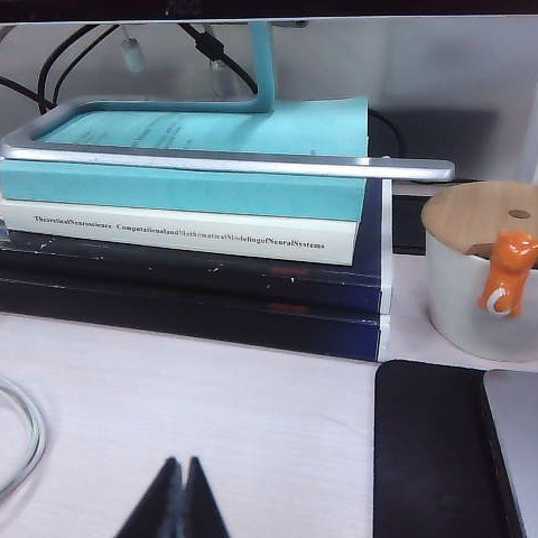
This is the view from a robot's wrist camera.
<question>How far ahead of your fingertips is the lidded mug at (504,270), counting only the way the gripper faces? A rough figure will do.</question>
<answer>0.16 m.</answer>
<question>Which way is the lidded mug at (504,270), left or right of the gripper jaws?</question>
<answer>Right.</answer>
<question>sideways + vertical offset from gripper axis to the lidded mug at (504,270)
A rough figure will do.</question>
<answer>0.14 m to the right, then 0.06 m down.</answer>
